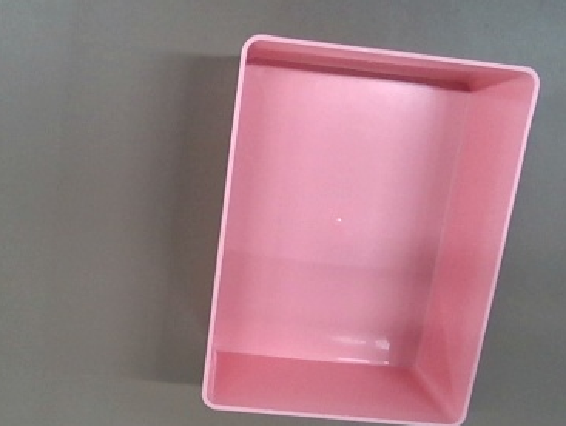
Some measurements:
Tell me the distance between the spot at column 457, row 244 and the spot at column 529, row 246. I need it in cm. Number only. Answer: 10
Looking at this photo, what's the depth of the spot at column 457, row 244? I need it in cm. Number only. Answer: 60
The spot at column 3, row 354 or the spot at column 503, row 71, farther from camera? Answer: spot at column 3, row 354
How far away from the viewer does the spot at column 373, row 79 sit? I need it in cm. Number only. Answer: 58
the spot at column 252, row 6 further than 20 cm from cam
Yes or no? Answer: yes
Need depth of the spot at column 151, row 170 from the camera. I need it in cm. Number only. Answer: 57
